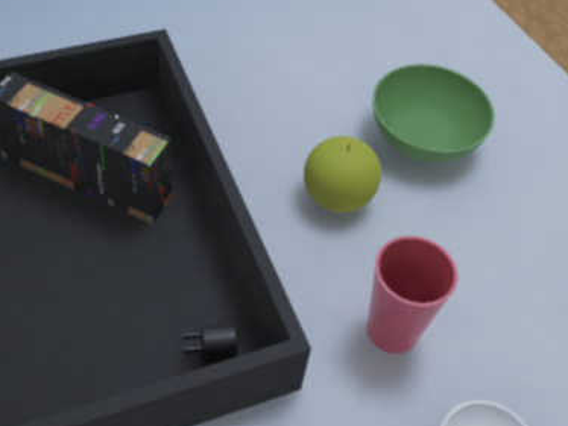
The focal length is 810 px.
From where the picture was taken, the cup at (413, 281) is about 0.725 m away.
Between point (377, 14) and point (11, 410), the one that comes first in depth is point (11, 410).
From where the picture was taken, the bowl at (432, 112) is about 0.915 m away.
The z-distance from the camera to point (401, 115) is 0.908 m.
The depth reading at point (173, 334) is 0.722 m.
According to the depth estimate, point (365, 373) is 0.720 m from the camera.
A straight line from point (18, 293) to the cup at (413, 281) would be 0.355 m long.
